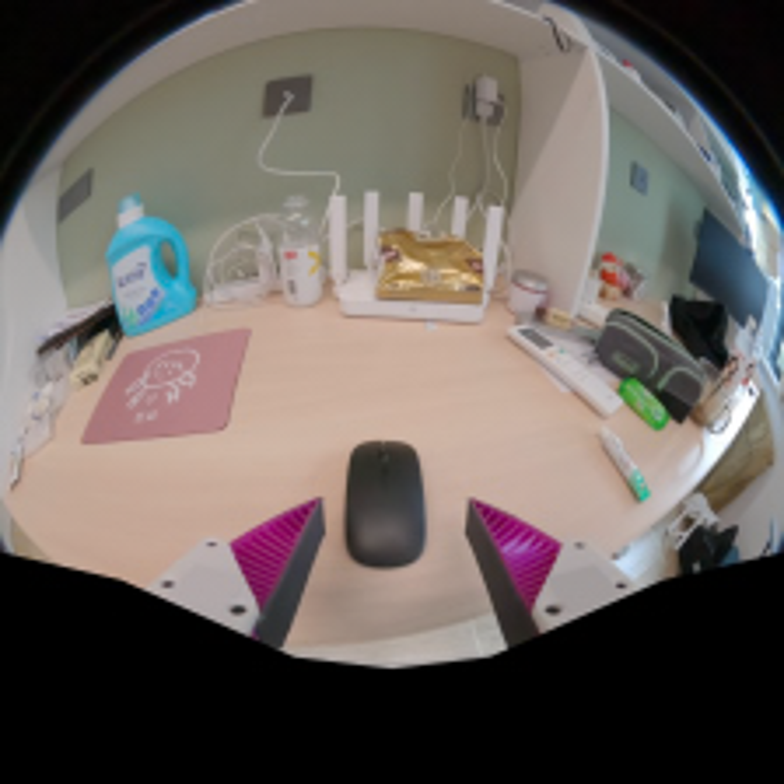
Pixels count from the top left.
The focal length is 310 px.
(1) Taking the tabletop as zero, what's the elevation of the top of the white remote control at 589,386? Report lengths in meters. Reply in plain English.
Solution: It reaches 0.021 m.
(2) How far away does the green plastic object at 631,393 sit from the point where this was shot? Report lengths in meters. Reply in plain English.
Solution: About 0.323 m.
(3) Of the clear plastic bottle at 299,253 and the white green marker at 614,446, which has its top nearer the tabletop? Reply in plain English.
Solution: The white green marker is less tall.
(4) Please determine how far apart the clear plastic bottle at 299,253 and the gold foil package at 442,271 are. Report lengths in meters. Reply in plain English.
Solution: I get 0.214 m.
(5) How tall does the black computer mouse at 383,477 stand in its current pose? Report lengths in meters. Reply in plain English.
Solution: Its top is 0.025 m up.
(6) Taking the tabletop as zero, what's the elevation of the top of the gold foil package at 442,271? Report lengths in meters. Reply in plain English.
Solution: Its top is 0.115 m up.
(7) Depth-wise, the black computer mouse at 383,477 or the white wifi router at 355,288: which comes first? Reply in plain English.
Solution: The black computer mouse is in front.
